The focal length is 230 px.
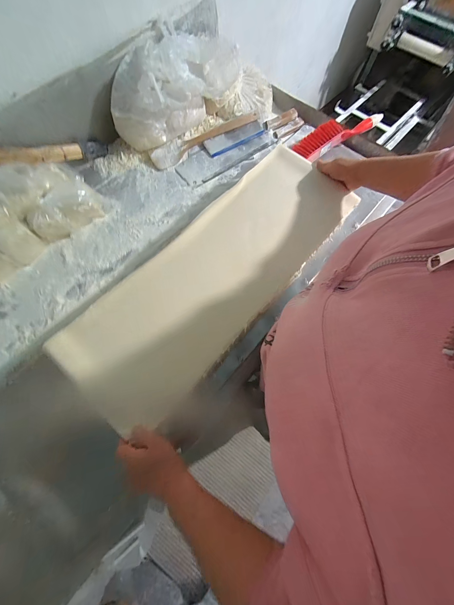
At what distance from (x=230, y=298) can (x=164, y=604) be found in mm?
1437

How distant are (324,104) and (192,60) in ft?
6.50

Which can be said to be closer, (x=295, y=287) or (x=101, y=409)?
(x=101, y=409)

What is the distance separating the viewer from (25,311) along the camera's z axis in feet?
1.88

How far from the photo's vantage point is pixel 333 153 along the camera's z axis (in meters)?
0.78

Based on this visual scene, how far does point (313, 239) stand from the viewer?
1.821 ft

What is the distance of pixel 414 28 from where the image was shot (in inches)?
50.03

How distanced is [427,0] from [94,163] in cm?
192.8

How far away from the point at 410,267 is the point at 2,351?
76.7 centimetres

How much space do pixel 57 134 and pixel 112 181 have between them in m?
0.18

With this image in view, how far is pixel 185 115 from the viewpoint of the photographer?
71.0 centimetres

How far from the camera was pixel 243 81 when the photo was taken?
794 millimetres

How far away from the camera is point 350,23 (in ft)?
4.99

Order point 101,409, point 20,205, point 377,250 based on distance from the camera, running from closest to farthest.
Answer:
point 377,250 < point 101,409 < point 20,205

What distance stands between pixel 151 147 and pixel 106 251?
376mm

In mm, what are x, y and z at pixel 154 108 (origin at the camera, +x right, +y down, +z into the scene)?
(-204, -546, 646)

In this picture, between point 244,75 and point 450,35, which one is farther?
point 450,35

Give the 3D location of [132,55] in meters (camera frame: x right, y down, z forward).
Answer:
(-0.259, -0.678, 0.631)

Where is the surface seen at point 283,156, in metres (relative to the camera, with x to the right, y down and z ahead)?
(0.147, -0.378, 0.594)

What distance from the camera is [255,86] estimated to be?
845 millimetres

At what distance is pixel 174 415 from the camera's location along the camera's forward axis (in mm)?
417

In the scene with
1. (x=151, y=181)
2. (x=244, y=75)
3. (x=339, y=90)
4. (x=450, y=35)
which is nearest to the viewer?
(x=151, y=181)

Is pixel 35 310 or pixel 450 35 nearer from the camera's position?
pixel 35 310
